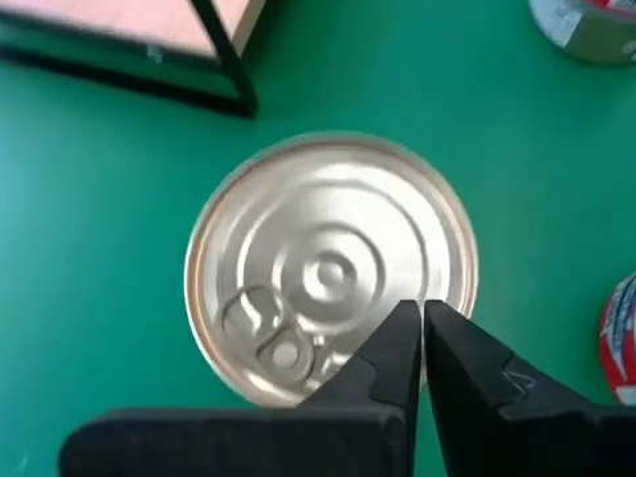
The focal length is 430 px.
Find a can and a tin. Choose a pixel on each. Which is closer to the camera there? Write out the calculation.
Can: at (333, 233), depth ≈ 13.4 cm
Tin: at (607, 37), depth ≈ 21.7 cm
Comparison: 13.4 < 21.7
Closer: can
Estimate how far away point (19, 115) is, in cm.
22.8
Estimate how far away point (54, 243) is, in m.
0.21
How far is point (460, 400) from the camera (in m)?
0.07
